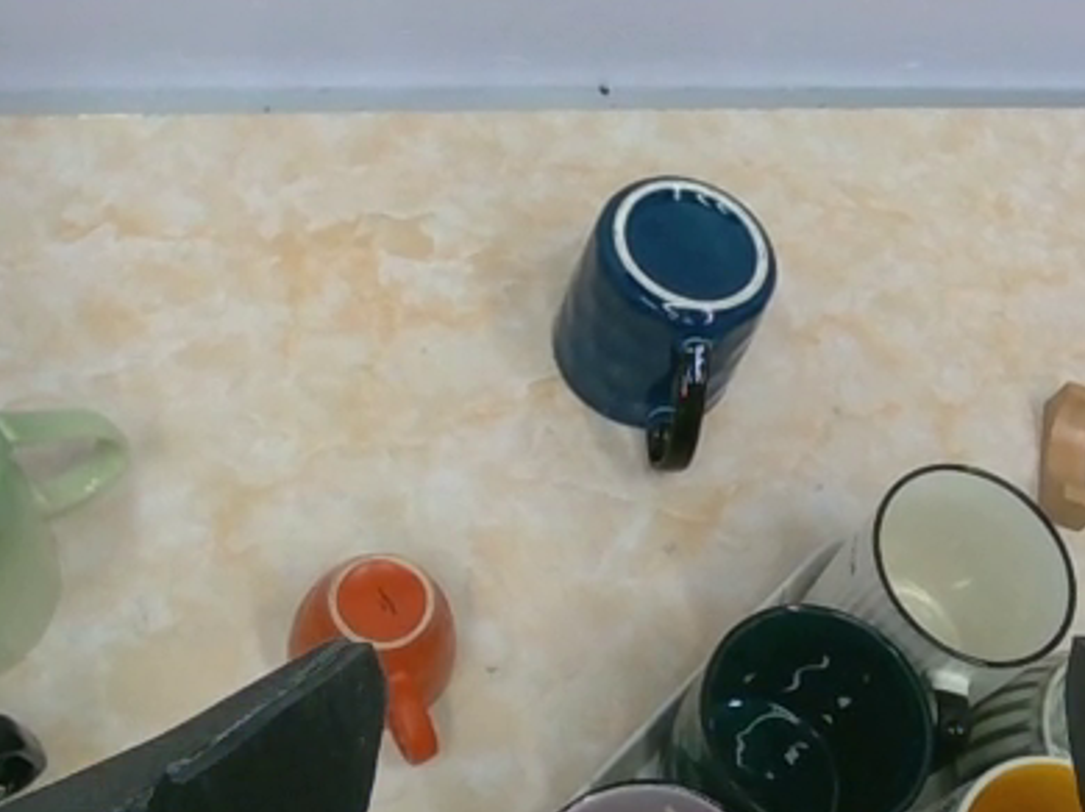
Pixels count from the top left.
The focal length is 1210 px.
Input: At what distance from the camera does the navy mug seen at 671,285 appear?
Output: around 51.0 centimeters
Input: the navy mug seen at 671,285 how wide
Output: around 8.0 centimeters
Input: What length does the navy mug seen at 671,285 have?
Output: around 11.4 centimeters
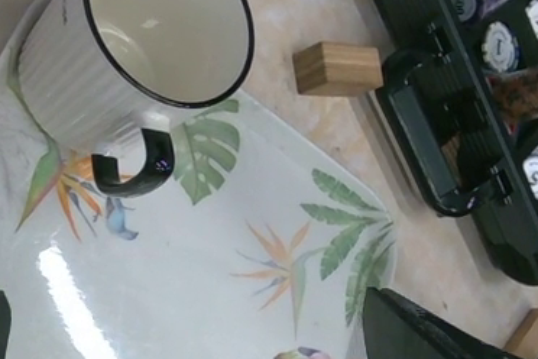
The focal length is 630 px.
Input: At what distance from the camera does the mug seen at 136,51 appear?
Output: around 36.5 centimeters
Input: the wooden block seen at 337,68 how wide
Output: around 3.7 centimeters
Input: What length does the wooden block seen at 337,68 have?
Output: around 6.5 centimeters
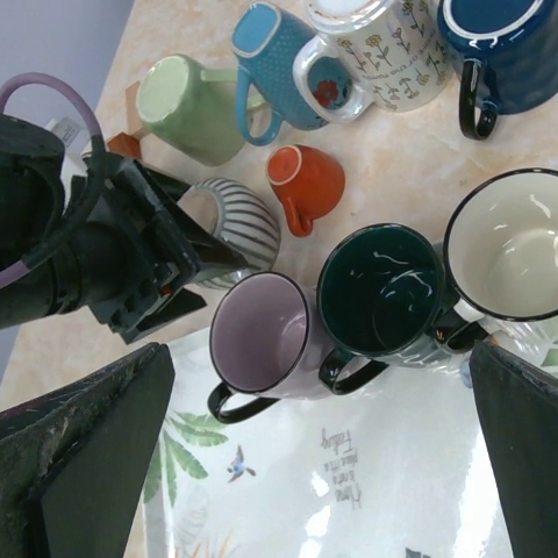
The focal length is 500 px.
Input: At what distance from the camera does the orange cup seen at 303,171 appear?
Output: around 42.9 centimeters
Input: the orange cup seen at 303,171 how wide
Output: around 6.5 centimeters
